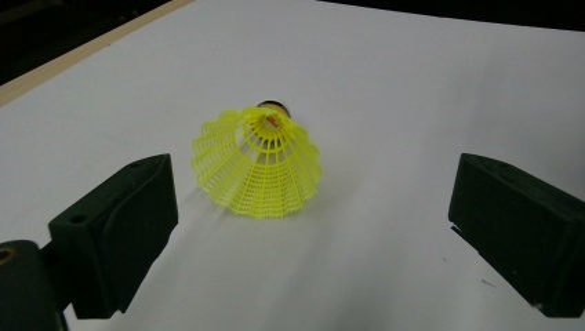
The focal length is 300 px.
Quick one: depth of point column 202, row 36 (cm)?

It's about 32.4 centimeters away.

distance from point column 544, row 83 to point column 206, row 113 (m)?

They're about 0.267 meters apart.

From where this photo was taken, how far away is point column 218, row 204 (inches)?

Somewhere near 6.9 inches.

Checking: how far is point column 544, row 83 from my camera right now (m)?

Point column 544, row 83 sits about 0.234 meters away.

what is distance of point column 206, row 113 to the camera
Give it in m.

Approximately 0.234 meters.

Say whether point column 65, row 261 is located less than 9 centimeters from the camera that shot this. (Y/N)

Y.

